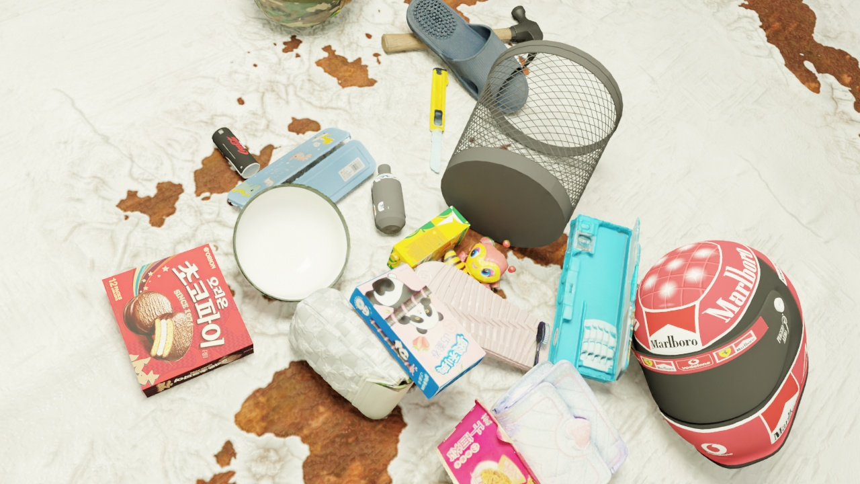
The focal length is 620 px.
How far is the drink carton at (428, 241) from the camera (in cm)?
88.7
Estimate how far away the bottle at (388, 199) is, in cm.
91.9
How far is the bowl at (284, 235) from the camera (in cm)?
81.8
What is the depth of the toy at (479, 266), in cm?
89.8
